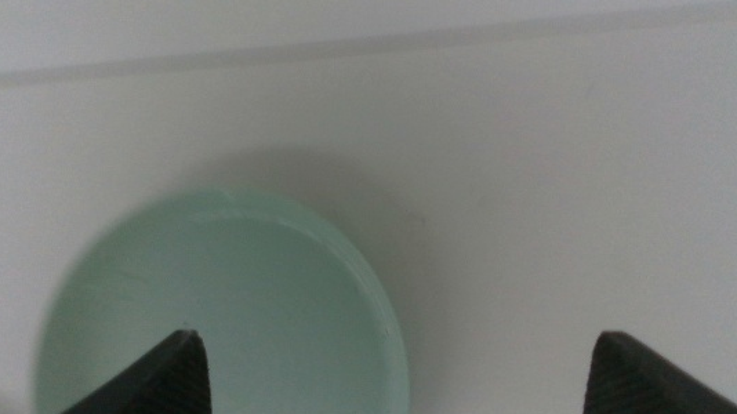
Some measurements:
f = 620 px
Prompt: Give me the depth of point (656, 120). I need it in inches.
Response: It's roughly 11.6 in from the lens.

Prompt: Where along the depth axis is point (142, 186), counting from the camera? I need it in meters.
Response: 0.345 m, roughly.

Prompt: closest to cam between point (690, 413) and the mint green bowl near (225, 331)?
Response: Closer: point (690, 413)

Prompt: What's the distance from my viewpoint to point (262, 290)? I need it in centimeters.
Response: Maybe 31.9 cm.

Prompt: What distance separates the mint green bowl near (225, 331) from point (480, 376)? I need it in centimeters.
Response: Just about 13.0 cm.

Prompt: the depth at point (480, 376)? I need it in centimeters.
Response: Somewhere near 29.1 cm.

